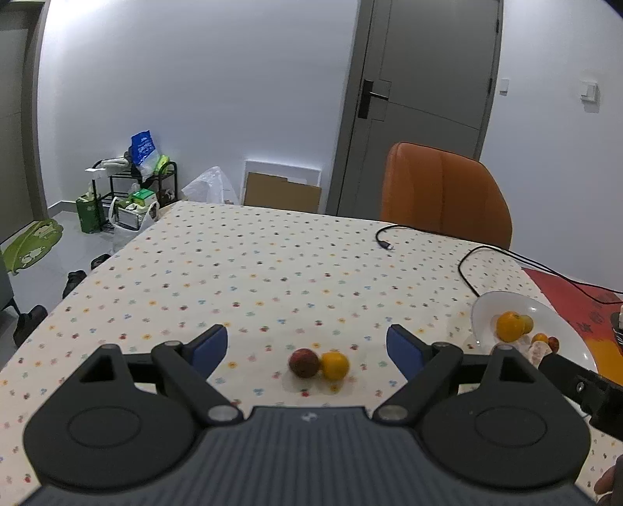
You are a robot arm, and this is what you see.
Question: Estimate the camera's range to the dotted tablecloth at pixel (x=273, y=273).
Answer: 0.364 metres

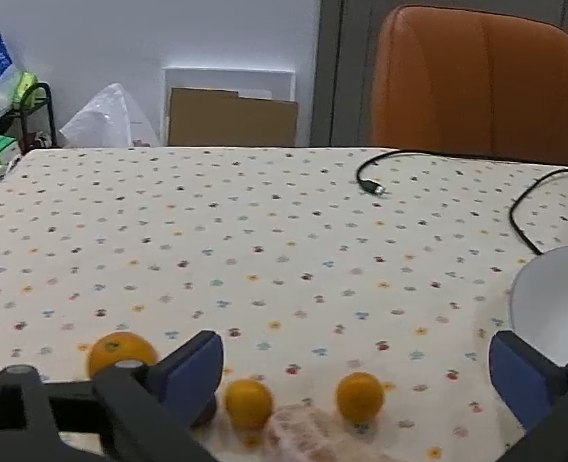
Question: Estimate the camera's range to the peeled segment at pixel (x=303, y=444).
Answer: 0.212 metres

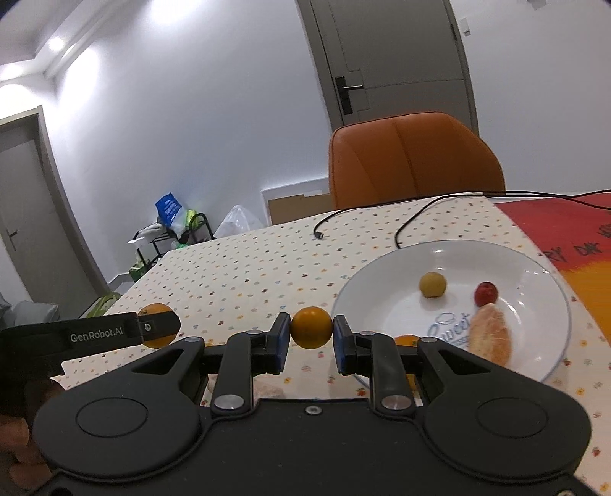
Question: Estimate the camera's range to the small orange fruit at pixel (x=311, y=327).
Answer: 0.128 metres

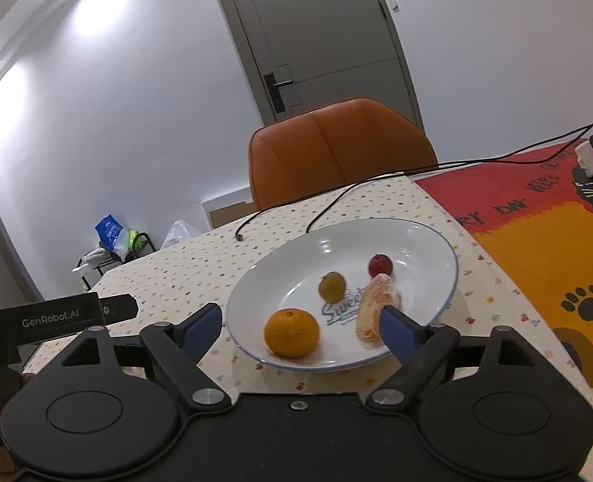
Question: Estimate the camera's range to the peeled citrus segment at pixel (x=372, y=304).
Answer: 0.241 metres

